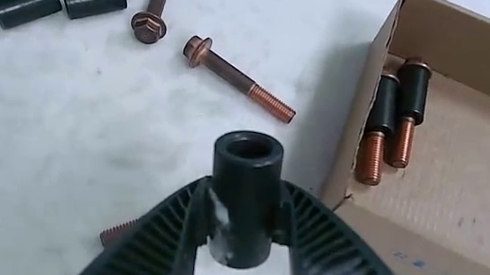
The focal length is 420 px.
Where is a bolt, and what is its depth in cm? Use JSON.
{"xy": [196, 50], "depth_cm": 24.4}
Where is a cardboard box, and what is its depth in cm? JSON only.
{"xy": [460, 223], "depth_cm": 23.7}
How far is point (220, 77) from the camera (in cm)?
25.6
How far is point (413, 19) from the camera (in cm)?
26.2
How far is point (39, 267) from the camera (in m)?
0.19
